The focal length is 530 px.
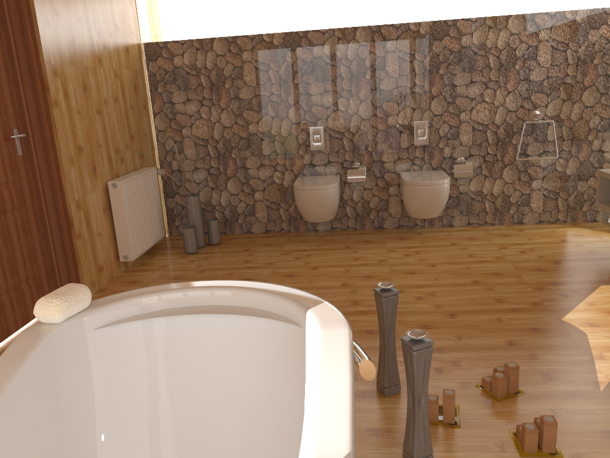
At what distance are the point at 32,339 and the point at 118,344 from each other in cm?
26

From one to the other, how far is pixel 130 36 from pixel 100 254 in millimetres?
1840

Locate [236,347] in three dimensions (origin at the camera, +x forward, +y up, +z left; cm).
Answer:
(161, -36, 21)

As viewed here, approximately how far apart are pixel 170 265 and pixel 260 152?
126 cm

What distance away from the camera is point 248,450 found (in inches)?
62.5

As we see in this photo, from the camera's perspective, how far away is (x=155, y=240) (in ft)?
14.2

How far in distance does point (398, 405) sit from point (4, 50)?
9.30 feet

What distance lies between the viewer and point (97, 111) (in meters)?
3.71

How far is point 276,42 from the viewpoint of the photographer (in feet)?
14.3

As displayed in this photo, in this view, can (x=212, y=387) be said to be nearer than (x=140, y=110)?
Yes

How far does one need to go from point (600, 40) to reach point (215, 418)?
4.14 meters

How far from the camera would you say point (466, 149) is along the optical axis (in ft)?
14.6

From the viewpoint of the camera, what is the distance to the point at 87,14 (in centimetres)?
363

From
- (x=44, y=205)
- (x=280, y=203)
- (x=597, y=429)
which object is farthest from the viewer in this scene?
(x=280, y=203)

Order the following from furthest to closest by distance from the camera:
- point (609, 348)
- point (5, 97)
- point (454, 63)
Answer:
point (454, 63)
point (5, 97)
point (609, 348)

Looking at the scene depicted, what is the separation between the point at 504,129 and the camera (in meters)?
4.37

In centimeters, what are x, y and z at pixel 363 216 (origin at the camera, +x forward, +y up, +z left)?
(469, 11, -52)

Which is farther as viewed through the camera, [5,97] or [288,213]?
[288,213]

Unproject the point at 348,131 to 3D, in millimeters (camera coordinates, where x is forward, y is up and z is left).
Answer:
(4503, 830, -368)

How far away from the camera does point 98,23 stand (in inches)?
149

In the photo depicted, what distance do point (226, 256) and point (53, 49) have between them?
1884 millimetres

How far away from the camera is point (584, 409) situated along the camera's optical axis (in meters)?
2.04

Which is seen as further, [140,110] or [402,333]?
[140,110]
